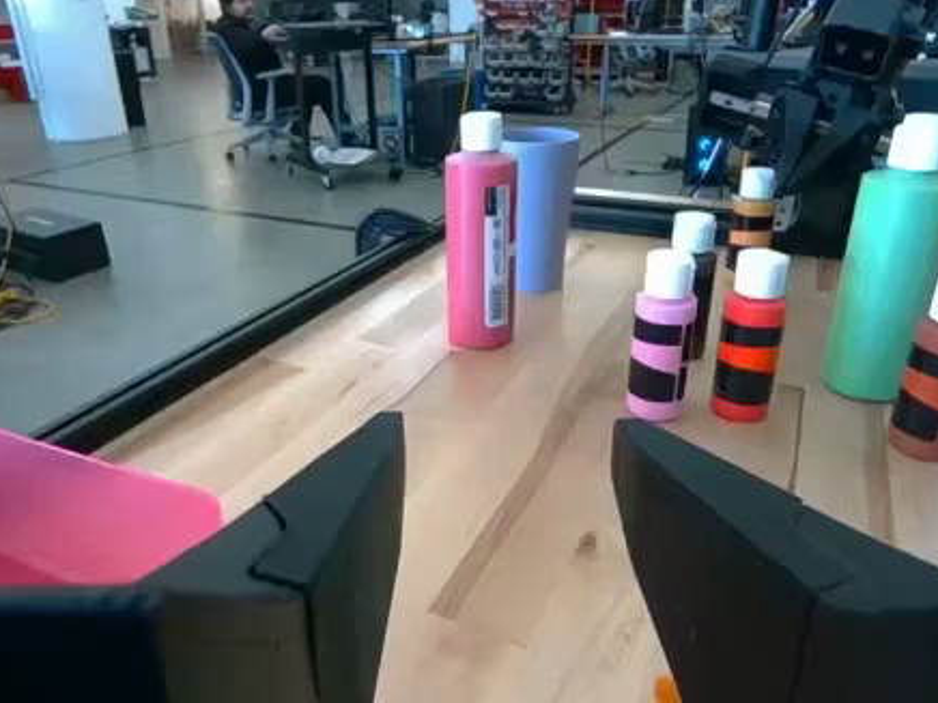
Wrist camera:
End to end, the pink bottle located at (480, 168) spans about 0.152 m.
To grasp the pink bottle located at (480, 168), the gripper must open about 0.045 m.
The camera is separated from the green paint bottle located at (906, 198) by 0.380 m.
